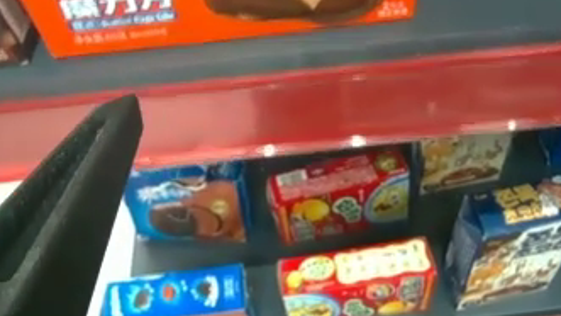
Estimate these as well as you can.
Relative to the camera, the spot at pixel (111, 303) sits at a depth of 21.5 in.
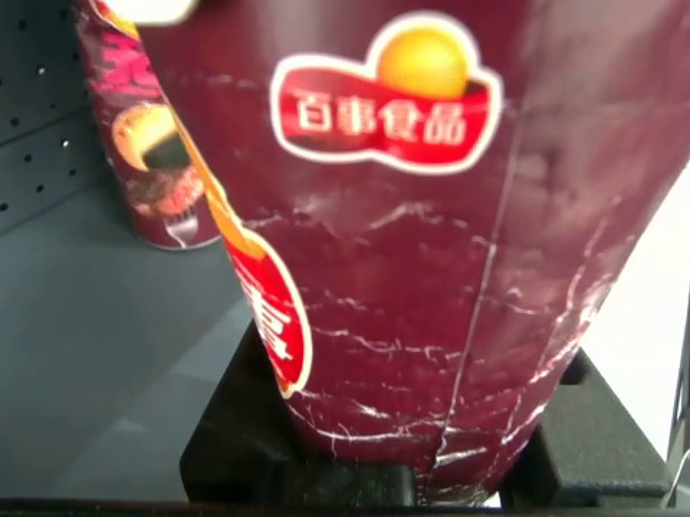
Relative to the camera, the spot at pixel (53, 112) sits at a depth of 12.0 in.
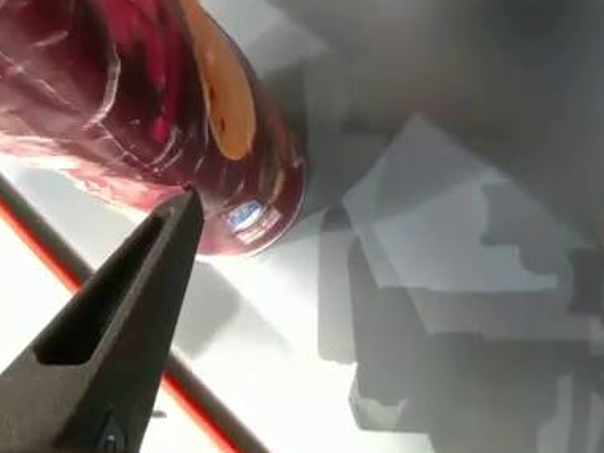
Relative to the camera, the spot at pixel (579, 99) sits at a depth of 8.7 in.
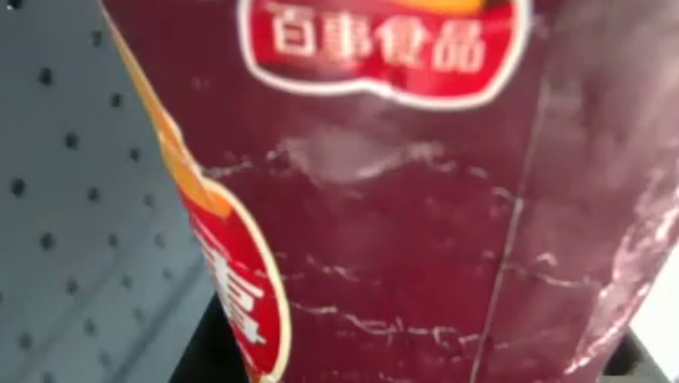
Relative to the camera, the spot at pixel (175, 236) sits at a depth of 11.3 in.
